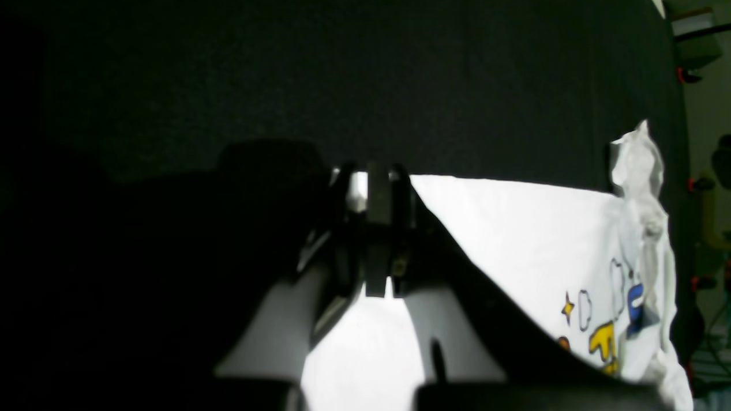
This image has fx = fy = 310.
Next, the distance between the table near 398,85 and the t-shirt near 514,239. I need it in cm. 13.8cm.
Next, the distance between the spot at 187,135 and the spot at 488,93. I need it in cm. 19.8cm.
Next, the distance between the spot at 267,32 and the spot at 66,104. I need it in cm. 7.4cm.
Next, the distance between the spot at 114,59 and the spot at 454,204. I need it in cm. 16.6cm.
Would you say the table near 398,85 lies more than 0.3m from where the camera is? No.
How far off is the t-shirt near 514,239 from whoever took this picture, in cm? 22.5cm.
